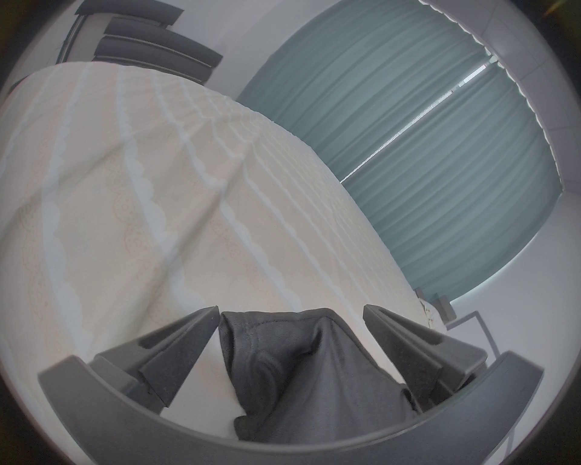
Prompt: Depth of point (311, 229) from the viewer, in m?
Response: 0.262 meters

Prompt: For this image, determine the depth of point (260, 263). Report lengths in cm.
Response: 14.6 centimeters

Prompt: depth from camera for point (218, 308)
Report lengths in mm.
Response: 90 millimeters

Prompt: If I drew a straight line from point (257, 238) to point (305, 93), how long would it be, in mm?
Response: 1711 millimeters

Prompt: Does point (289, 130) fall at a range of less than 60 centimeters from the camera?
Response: no

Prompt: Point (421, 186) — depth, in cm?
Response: 103.3 centimeters

